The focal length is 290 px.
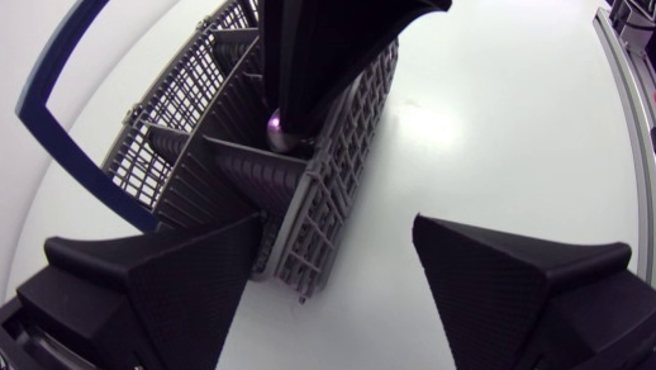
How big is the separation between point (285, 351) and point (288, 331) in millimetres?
17

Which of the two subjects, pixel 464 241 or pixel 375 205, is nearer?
pixel 464 241

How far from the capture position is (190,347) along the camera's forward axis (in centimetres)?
5.9

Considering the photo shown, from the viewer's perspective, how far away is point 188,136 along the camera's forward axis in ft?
0.524

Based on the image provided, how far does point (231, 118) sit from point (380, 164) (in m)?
0.135

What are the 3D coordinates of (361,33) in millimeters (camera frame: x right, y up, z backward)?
(12, 55, -95)

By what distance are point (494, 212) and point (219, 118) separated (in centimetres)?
21.9

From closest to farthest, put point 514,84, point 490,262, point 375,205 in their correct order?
point 490,262
point 375,205
point 514,84

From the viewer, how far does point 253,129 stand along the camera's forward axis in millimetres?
195

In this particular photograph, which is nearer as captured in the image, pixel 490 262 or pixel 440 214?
pixel 490 262

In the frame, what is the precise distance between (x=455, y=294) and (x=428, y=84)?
0.816 feet

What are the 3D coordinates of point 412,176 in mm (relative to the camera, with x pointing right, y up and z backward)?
(72, 6, -239)

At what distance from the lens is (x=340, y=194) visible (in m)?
0.169

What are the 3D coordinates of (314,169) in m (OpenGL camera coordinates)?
(-0.006, 0.007, -0.127)

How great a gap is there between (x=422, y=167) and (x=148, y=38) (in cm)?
58.9

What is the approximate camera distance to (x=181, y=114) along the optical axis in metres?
0.211

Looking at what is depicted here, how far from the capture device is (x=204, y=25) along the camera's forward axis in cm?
20.5

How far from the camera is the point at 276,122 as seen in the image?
0.141 m

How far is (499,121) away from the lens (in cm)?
24.3

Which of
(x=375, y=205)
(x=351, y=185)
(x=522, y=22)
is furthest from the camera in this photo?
(x=522, y=22)

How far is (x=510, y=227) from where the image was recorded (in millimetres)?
202

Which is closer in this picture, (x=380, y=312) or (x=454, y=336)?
(x=454, y=336)

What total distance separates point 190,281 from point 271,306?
0.169 metres
